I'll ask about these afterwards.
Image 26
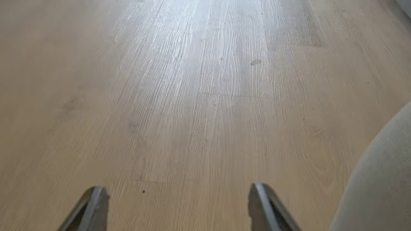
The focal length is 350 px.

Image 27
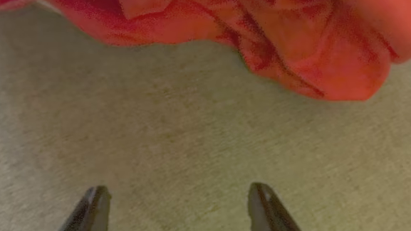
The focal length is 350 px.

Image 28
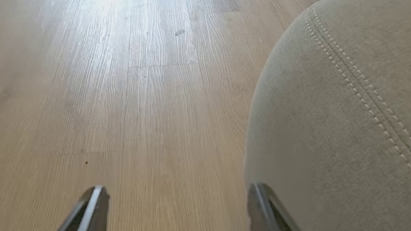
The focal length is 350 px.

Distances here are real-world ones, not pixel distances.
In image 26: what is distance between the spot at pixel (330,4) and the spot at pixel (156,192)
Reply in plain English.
That's roughly 1.054 meters.
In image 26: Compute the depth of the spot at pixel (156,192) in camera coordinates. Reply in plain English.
Estimated at 0.597 meters.
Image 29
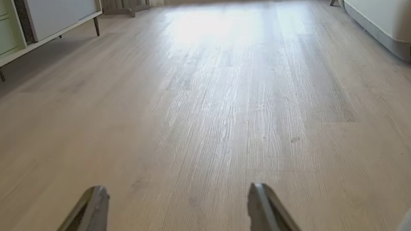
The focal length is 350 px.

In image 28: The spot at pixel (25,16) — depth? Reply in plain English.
The depth is 1.122 meters.
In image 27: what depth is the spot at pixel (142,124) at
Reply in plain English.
Roughly 0.152 meters from the viewpoint.
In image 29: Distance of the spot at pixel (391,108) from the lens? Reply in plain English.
Roughly 1.243 meters.
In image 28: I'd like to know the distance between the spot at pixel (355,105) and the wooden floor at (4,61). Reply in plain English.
About 0.941 meters, straight-line.
